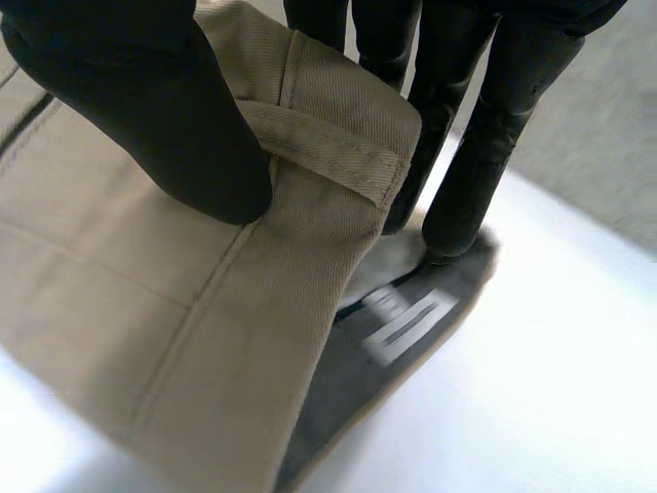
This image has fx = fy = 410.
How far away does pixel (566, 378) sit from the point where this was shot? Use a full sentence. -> From where the picture was taken, pixel (566, 378) is about 25 centimetres away.
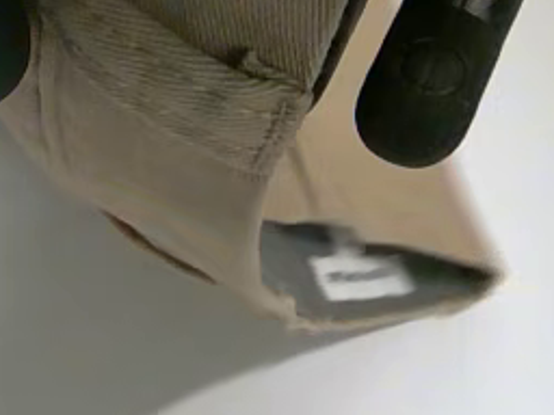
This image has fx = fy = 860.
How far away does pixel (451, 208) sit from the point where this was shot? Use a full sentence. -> From where the picture was taken, pixel (451, 208) is about 43 centimetres away.
